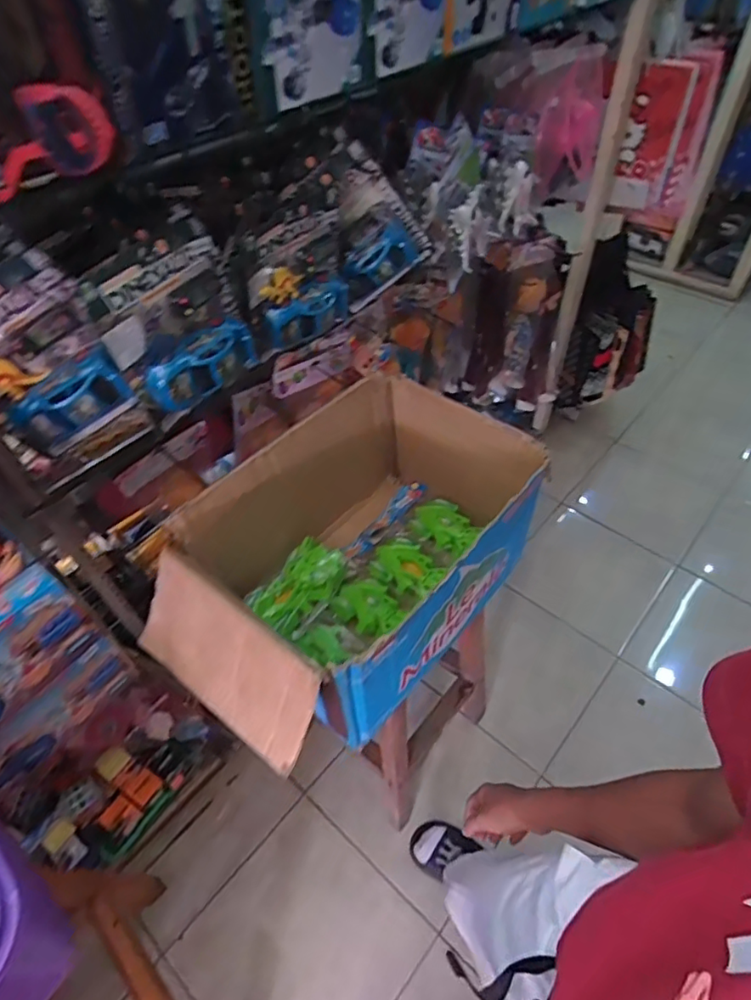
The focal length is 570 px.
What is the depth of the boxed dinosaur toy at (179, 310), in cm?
73.7
